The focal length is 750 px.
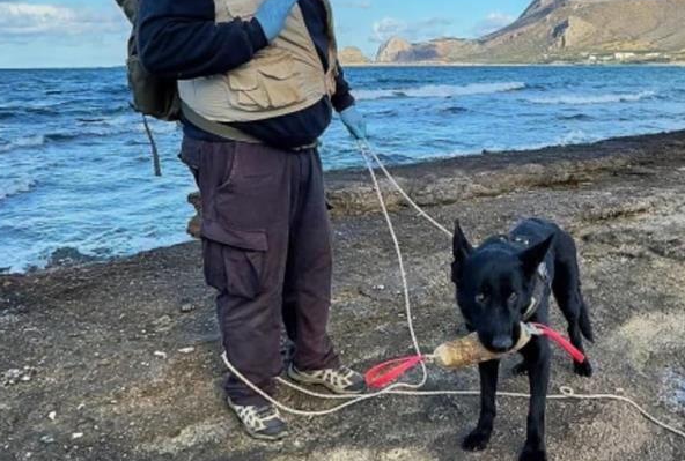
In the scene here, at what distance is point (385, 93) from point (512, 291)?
3935 cm

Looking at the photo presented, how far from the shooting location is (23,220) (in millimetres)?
9772

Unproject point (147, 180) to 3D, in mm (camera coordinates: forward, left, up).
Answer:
(12629, 3196, 827)

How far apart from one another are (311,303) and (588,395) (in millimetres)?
1419

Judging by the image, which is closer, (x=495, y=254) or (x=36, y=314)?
(x=495, y=254)

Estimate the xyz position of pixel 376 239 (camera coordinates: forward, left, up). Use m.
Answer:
(6.59, -0.30, -0.08)

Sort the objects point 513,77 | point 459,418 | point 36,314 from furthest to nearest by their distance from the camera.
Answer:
point 513,77
point 36,314
point 459,418

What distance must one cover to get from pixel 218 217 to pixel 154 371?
1.27 m

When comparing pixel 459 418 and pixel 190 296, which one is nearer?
pixel 459 418

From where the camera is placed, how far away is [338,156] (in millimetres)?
14722

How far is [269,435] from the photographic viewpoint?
11.1ft

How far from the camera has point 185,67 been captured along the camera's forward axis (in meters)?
2.90

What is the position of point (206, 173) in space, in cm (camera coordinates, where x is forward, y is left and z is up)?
(326, 58, 24)

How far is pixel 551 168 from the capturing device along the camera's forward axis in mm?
9610

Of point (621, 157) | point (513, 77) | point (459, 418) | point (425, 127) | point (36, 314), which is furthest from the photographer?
point (513, 77)

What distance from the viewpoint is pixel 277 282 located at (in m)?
3.40

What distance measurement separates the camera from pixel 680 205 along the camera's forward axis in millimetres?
7316

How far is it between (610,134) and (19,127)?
1685cm

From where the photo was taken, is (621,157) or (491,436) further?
(621,157)

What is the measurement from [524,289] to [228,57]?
146 centimetres

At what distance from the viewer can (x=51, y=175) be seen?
13556mm

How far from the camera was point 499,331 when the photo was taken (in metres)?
2.80

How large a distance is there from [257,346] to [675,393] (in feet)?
6.71
